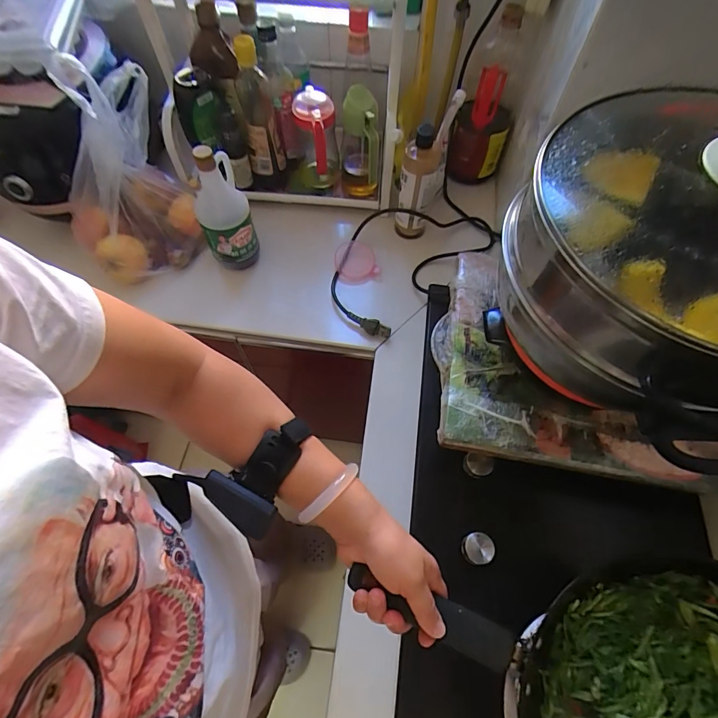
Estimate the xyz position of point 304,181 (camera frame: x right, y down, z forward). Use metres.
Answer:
(-0.117, -0.383, 0.868)

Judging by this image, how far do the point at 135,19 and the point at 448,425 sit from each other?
2.802 feet

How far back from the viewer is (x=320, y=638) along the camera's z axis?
1.10m

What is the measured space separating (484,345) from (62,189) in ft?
2.49

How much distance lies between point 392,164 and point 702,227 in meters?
0.51

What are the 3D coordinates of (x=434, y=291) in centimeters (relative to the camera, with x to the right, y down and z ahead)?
(13.9, -12.4, 73.6)

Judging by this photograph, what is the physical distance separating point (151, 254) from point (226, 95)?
329 millimetres

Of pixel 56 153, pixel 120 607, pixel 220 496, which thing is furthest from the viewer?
pixel 56 153

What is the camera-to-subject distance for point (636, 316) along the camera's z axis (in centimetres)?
30.2

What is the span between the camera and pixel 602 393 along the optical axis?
41.6 centimetres

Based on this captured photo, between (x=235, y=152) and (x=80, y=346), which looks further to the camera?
(x=235, y=152)

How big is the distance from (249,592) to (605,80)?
32.26 inches

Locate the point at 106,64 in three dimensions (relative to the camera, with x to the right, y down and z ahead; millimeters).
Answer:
(-479, -559, 762)

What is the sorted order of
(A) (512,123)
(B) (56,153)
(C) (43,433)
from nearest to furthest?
1. (C) (43,433)
2. (B) (56,153)
3. (A) (512,123)

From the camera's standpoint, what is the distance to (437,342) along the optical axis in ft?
1.96

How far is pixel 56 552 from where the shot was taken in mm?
176

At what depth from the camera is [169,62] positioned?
27.88 inches

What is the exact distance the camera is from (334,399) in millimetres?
1321

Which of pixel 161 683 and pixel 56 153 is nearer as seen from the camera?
pixel 161 683

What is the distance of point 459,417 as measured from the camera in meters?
0.52

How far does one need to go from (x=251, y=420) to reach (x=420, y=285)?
1.517 feet

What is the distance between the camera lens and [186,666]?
10.44 inches
